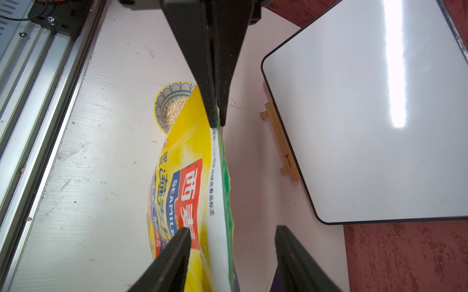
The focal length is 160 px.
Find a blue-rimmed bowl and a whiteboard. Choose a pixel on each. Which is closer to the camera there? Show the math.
Blue-rimmed bowl: at (178, 90), depth ≈ 34.6 cm
Whiteboard: at (366, 78), depth ≈ 31.4 cm
Compare the depths: 31.4 < 34.6
Closer to the camera: whiteboard
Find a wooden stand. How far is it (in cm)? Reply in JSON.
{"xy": [270, 114], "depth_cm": 41.8}
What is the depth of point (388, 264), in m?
0.408
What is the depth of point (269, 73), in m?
0.422
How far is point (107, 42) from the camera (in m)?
0.350
